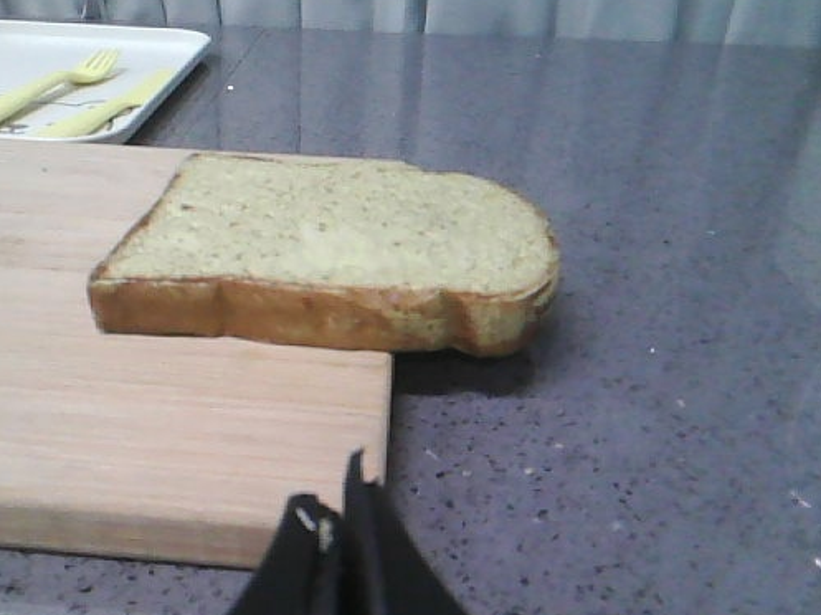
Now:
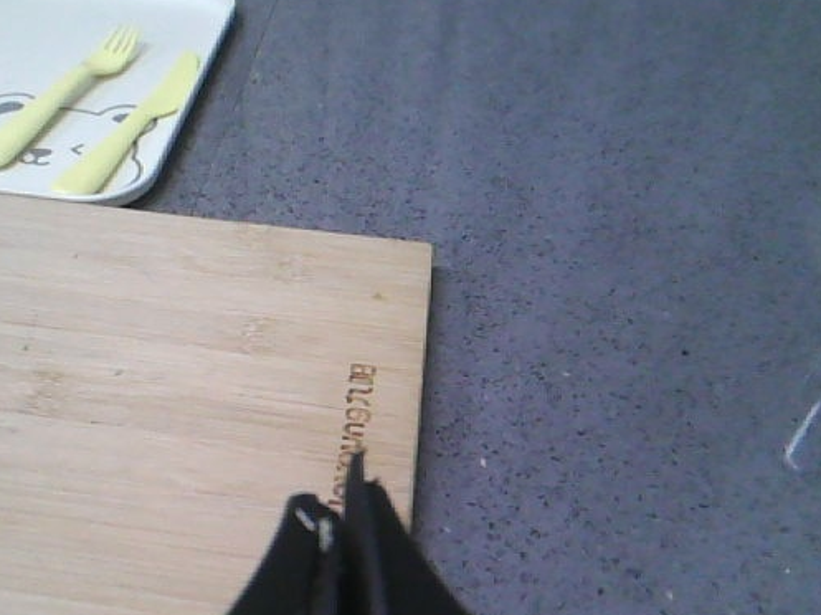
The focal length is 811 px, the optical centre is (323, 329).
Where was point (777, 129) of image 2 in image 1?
[728, 114]
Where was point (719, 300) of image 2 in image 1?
[693, 211]
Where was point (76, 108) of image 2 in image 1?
[54, 102]
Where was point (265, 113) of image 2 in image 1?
[238, 108]
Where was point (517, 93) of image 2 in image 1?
[479, 96]
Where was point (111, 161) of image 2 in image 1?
[85, 128]
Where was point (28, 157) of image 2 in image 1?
[4, 129]
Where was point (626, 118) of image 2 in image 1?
[585, 109]
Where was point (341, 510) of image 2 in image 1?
on the gripper
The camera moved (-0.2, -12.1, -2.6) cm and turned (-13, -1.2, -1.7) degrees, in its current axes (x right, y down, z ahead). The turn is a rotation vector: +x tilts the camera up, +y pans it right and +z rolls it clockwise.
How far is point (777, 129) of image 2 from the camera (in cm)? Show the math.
Match in image 1: (728, 114)
Lens distortion: small
Without the rotation = (728, 114) rotated by (13, 1.2, 1.7) degrees = (798, -89)
Disparity in y = -89 - 129 = -218 px
Pixels from centre = -89 - 329 = -418 px
Depth = (focal length · move down - pixels from centre · move ahead) / disparity = (811 · (-12.1) - (-418) · (-2.6)) / (-218) = (-9813.1 - 1086.8) / (-218) = -10899.9 / (-218) = 50.0 cm
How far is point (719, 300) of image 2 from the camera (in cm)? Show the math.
Match in image 1: (693, 211)
Lens distortion: small
Without the rotation = (693, 211) rotated by (13, 1.2, 1.7) degrees = (743, 23)
Disparity in y = 23 - 300 = -277 px
Pixels from centre = 23 - 329 = -306 px
Depth = (focal length · move down - pixels from centre · move ahead) / disparity = (811 · (-12.1) - (-306) · (-2.6)) / (-277) = (-9813.1 - 795.6) / (-277) = -10608.7 / (-277) = 38.3 cm
